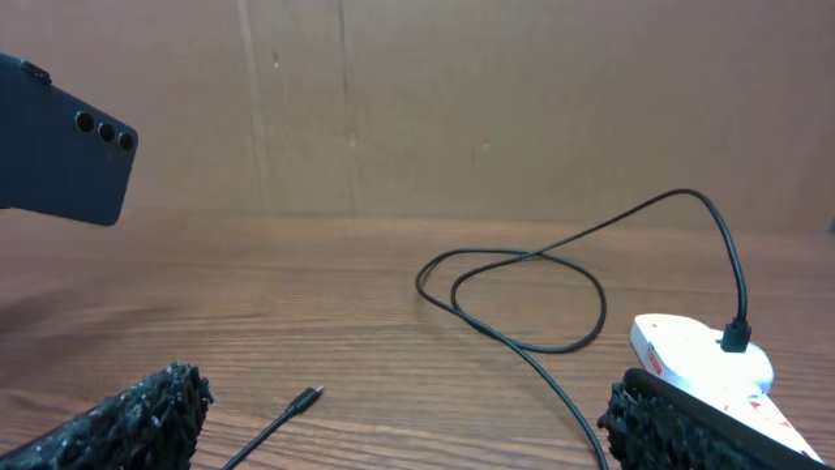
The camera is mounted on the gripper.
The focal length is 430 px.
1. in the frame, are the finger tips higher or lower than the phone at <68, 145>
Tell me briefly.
In the frame, the finger tips appear lower than the phone at <68, 145>.
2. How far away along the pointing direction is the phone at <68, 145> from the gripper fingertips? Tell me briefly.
Approx. 7.4 inches.
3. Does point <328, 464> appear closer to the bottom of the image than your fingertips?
Yes.
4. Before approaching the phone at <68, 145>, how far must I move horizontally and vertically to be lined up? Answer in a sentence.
Jog 8.6 inches left and 0.5 inches up.
